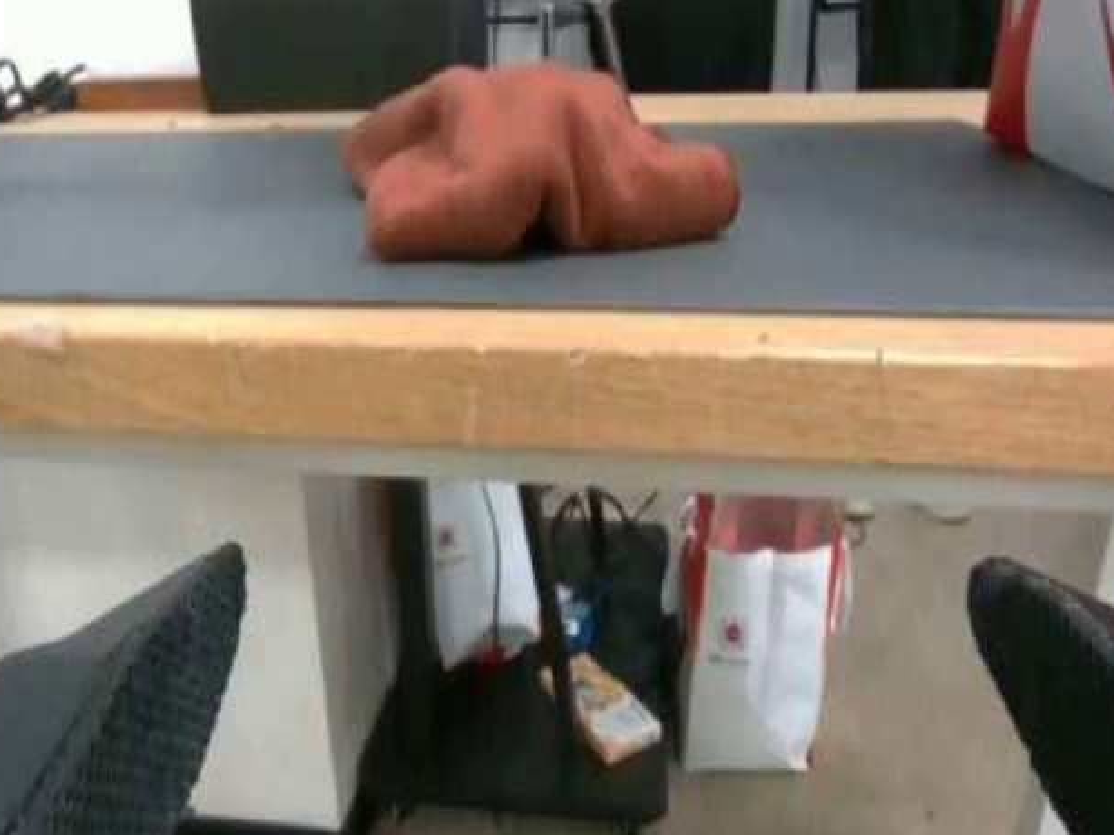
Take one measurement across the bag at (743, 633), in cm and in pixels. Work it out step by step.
Real size ≈ 19.9 cm
Edge pixels: (686, 633), (830, 633)
Apparent size = 830 − 686 = 144 px
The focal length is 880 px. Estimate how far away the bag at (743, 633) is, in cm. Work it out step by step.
Depth = focal length × real size ÷ apparent size = 880 × 19.9 ÷ 144 = 121.6 cm
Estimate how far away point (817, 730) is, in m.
1.348
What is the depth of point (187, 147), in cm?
56.6
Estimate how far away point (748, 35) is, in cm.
250.4
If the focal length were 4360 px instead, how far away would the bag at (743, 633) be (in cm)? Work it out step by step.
Depth = focal length × real size ÷ apparent size = 4360 × 19.9 ÷ 144 = 602.5 cm
